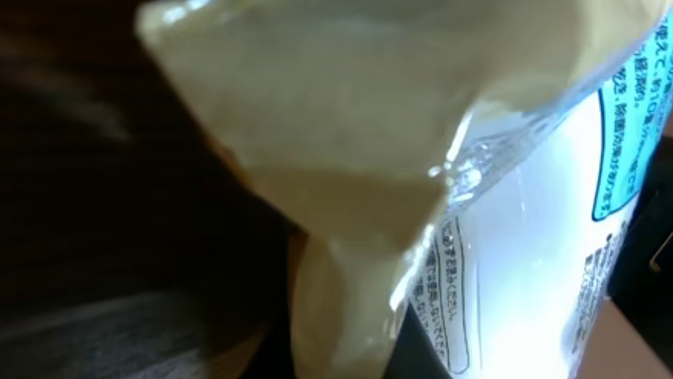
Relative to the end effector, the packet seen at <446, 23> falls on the right.
